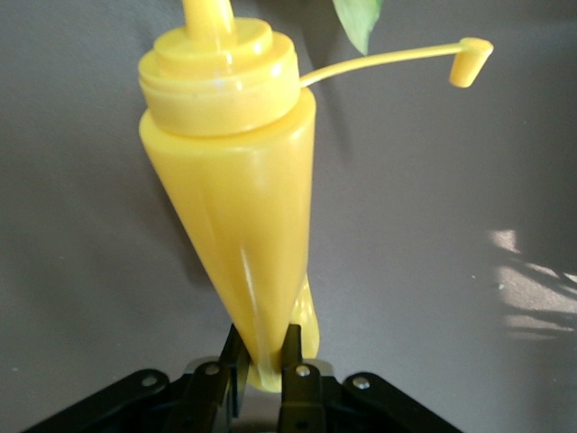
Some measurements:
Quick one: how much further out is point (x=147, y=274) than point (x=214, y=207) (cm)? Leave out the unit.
9.3
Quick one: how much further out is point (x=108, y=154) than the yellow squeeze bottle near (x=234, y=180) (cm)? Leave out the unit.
7.3
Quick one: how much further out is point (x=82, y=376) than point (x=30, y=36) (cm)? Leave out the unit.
5.5
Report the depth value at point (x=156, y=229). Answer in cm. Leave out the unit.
18.7
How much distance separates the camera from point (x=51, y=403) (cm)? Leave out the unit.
19.9
